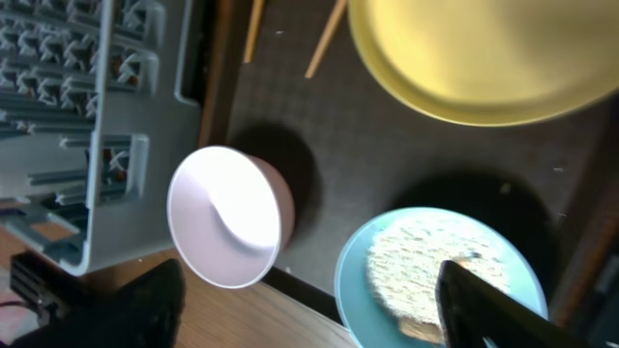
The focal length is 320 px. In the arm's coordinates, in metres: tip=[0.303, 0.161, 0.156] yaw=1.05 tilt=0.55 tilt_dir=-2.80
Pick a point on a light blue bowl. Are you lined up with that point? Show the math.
Light blue bowl: at (370, 324)
Spot straight below the gripper: (389, 209)
Offset right in the picture ≈ -0.012 m
Offset up in the picture ≈ -0.086 m
Picture right, in the arm's axes = (cos(yaw), sin(yaw)) = (cos(1.05), sin(1.05)) = (0.498, 0.867)
Picture up, in the arm's axes = (-sin(yaw), cos(yaw)) = (-0.867, 0.498)
Move = offset right · picture right + offset up · picture up = -0.012 · (0.498, 0.867) + (-0.086) · (-0.867, 0.498) = (0.069, -0.053) m
Goal = tip + move = (0.303, 0.161) + (0.069, -0.053) = (0.372, 0.108) m
Distance to move = √(0.069² + (-0.053)²) = 0.087 m
Lined up (within 0.02 m)? 0.087 ≥ 0.02, so no
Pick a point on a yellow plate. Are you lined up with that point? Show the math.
Yellow plate: at (486, 62)
Spot straight below the gripper: (389, 209)
Offset right in the picture ≈ 0.057 m
Offset up in the picture ≈ 0.100 m
Picture right, in the arm's axes = (cos(yaw), sin(yaw)) = (cos(1.05), sin(1.05)) = (0.498, 0.867)
Picture up, in the arm's axes = (-sin(yaw), cos(yaw)) = (-0.867, 0.498)
Move = offset right · picture right + offset up · picture up = 0.057 · (0.498, 0.867) + 0.100 · (-0.867, 0.498) = (-0.058, 0.099) m
Goal = tip + move = (0.303, 0.161) + (-0.058, 0.099) = (0.245, 0.260) m
Distance to move = √((-0.058)² + 0.099²) = 0.115 m
Lined up (within 0.02 m)? 0.115 ≥ 0.02, so no
